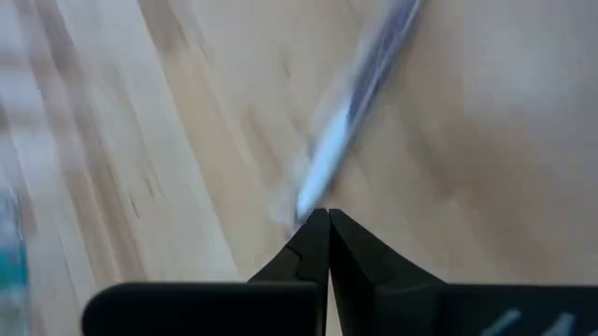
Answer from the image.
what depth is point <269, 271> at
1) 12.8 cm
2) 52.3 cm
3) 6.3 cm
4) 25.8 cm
3)
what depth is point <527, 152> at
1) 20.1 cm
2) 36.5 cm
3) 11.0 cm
3)
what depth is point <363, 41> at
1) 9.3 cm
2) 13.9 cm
2)
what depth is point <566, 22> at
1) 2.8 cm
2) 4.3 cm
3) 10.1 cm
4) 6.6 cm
3)
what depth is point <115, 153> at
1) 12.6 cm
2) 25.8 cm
2)
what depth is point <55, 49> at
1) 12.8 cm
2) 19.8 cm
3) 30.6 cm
3)
